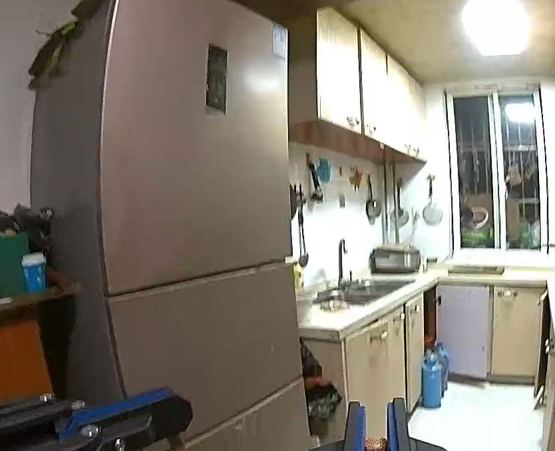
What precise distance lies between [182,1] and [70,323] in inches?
31.49

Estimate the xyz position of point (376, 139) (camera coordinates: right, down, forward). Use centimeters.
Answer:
(54.7, -50.4, 227.7)

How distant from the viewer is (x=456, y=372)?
2629mm

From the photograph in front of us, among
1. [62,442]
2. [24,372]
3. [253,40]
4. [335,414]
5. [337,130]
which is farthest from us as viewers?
[337,130]

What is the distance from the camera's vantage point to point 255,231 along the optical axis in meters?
1.052

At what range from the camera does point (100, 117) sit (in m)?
0.739

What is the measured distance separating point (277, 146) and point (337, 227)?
162.1 cm

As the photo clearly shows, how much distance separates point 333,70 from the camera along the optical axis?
1891 millimetres

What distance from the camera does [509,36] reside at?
2050 mm

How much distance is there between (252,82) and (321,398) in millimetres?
1191

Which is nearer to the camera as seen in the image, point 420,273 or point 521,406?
point 521,406

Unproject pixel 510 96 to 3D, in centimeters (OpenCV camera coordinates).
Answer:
(179.1, -113.6, 284.3)

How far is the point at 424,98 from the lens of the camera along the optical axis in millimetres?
3142

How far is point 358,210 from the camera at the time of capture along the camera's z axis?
9.678 ft

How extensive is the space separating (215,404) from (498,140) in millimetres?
2998

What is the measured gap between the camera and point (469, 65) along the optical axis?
104.07 inches

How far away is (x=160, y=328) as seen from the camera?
812 millimetres

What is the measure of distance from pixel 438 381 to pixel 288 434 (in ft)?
5.284

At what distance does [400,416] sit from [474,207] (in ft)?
11.059

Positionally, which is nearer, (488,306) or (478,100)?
(488,306)

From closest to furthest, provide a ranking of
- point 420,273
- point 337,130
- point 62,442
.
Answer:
point 62,442 → point 337,130 → point 420,273

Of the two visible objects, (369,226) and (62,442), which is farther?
(369,226)

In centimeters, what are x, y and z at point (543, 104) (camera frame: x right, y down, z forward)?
(199.0, -106.6, 264.9)
